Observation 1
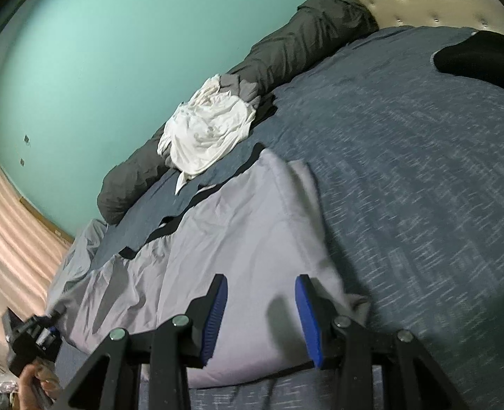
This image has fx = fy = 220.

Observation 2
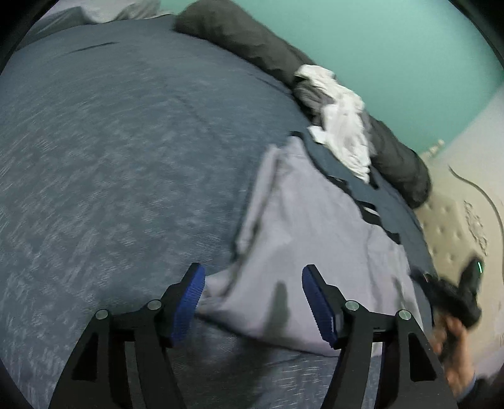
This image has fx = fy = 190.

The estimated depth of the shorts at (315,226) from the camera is 0.210 metres.
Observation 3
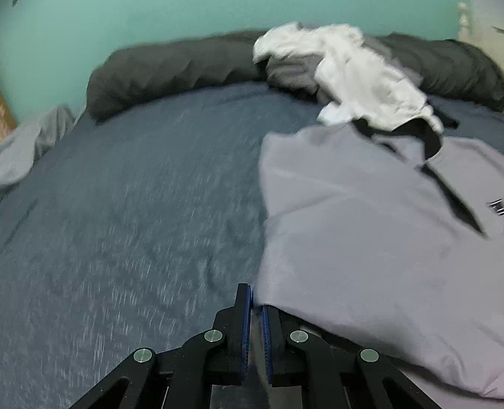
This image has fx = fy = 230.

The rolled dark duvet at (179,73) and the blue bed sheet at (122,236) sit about 0.598 metres from each other.
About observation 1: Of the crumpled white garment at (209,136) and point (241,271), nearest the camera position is point (241,271).
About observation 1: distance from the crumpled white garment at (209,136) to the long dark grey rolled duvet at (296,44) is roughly 0.519 metres
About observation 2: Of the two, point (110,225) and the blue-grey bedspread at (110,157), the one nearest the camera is point (110,225).
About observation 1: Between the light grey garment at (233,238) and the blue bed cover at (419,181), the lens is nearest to the blue bed cover.
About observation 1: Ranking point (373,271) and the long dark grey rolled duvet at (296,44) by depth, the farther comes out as the long dark grey rolled duvet at (296,44).
